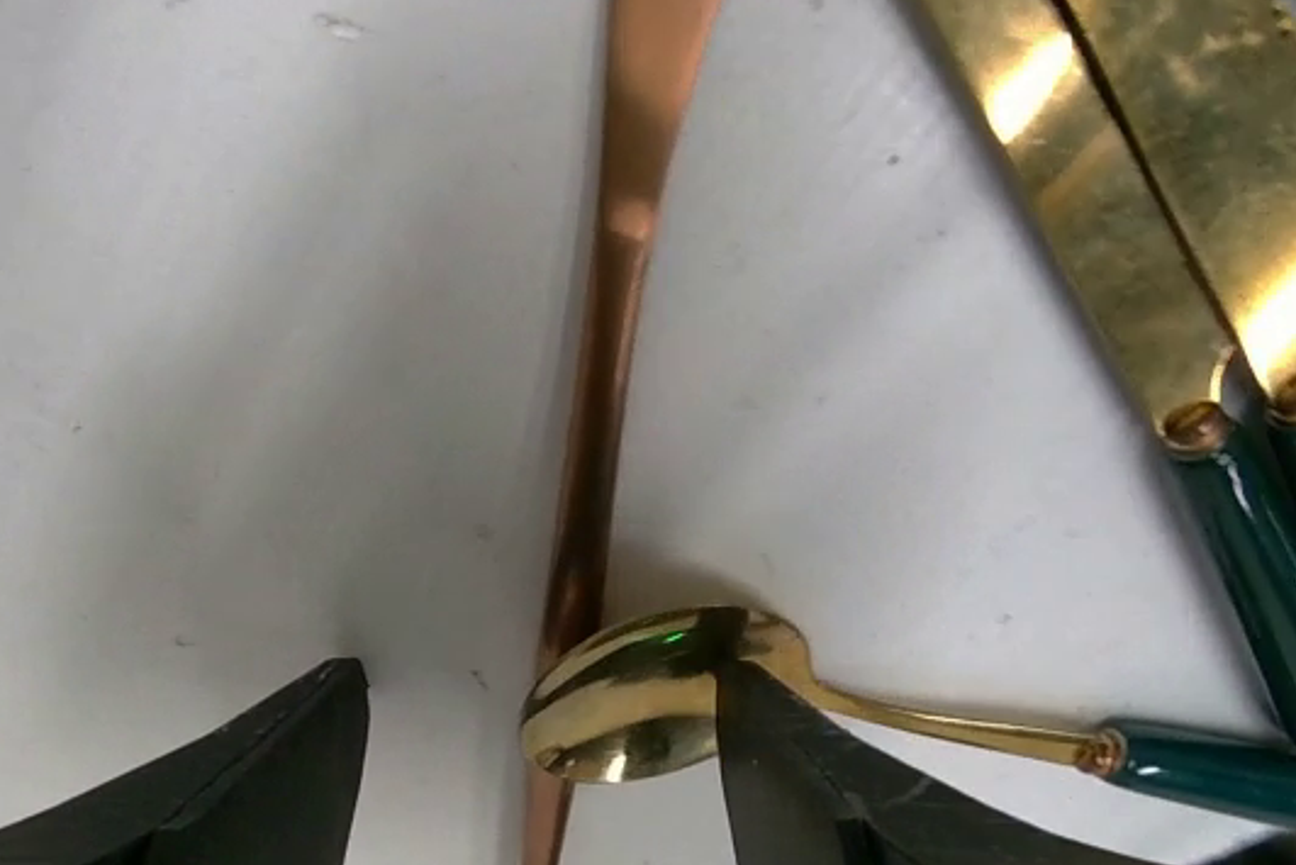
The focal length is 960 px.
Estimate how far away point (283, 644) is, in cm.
14.7
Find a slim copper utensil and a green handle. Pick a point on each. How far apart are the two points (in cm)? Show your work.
Slim copper utensil: pixel (644, 49), depth: about 9.5 cm
Green handle: pixel (1190, 768), depth: about 16.0 cm
Gap across the image: about 13.0 cm
Depth gap = 16.0 - 9.5 = 6.5 cm
Distance = sqrt(gap across the image^2 + depth gap^2) = sqrt(13.0^2 + 6.5^2) = 14.5 cm
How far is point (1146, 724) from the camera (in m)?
0.164
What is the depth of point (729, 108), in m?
0.101
